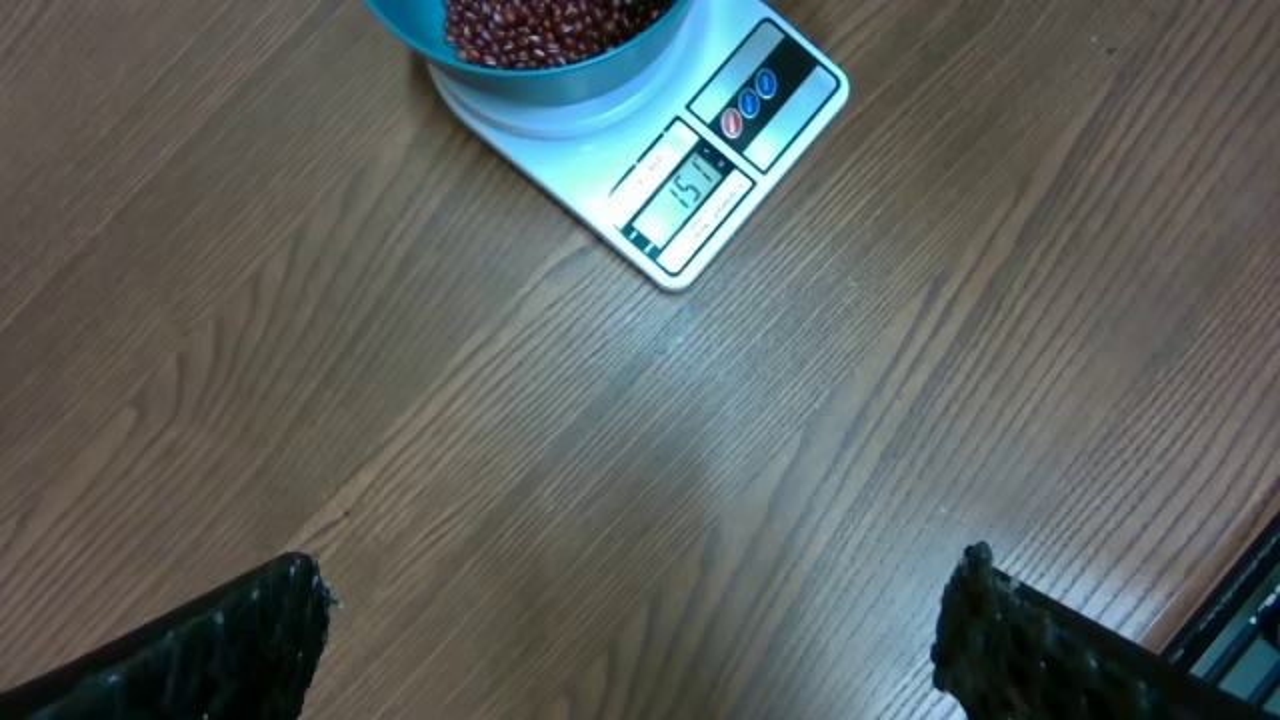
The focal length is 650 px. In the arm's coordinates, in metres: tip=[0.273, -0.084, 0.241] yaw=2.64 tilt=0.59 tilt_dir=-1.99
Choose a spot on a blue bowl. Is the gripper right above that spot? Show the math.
Blue bowl: at (571, 83)
Where the gripper would land: (667, 488)
Offset right in the image ≈ -0.042 m
Offset up in the image ≈ 0.180 m
Image right, in the arm's axes = (cos(yaw), sin(yaw)) = (cos(2.64), sin(2.64)) = (-0.877, 0.481)
Image up, in the arm's axes = (-sin(yaw), cos(yaw)) = (-0.481, -0.877)
Move = offset right × image right + offset up × image up = -0.042 × (-0.877, 0.481) + 0.180 × (-0.481, -0.877) = (-0.050, -0.178) m
Goal = tip + move = (0.273, -0.084) + (-0.050, -0.178) = (0.223, -0.262) m
Distance to move = √((-0.050)² + (-0.178)²) = 0.185 m
Lined up (within 0.02 m)? 0.185 ≥ 0.02, so no
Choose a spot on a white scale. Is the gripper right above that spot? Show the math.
White scale: at (665, 157)
Where the gripper would land: (667, 488)
Offset right in the image ≈ -0.001 m
Offset up in the image ≈ 0.173 m
Image right, in the arm's axes = (cos(yaw), sin(yaw)) = (cos(2.64), sin(2.64)) = (-0.877, 0.481)
Image up, in the arm's axes = (-sin(yaw), cos(yaw)) = (-0.481, -0.877)
Move = offset right × image right + offset up × image up = -0.001 × (-0.877, 0.481) + 0.173 × (-0.481, -0.877) = (-0.082, -0.152) m
Goal = tip + move = (0.273, -0.084) + (-0.082, -0.152) = (0.191, -0.236) m
Distance to move = √((-0.082)² + (-0.152)²) = 0.173 m
Lined up (within 0.02 m)? 0.173 ≥ 0.02, so no
